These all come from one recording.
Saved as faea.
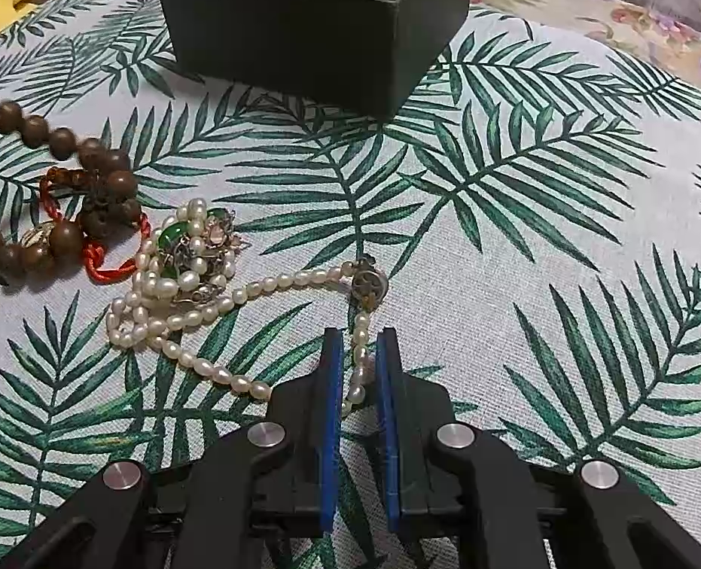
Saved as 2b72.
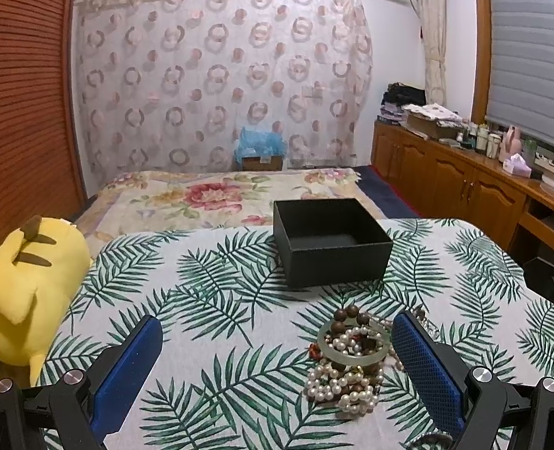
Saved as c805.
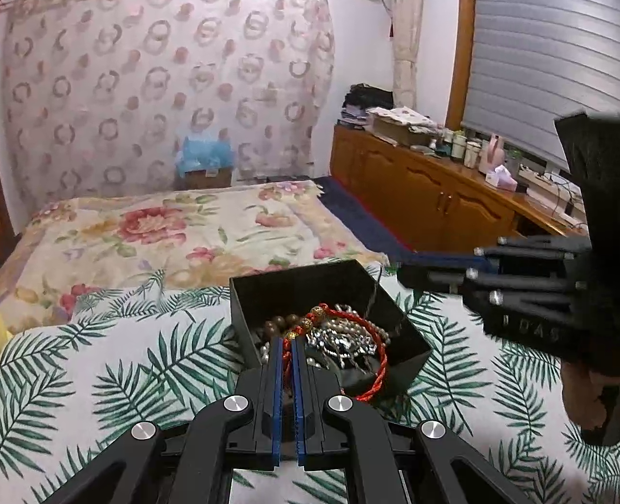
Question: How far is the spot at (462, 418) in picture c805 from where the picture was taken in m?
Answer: 0.211

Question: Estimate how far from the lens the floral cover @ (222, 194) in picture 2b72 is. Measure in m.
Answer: 1.281

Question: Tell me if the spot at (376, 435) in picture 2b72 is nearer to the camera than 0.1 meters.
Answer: no

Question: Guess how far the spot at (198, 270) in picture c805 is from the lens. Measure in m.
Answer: 0.772

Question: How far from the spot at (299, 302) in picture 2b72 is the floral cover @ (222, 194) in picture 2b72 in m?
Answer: 1.030

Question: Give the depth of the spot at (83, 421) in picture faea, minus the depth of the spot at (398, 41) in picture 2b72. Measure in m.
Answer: -1.795

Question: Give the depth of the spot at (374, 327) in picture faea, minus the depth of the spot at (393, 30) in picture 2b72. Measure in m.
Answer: -1.728

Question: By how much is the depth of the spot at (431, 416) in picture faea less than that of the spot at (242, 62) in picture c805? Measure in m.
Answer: 1.561

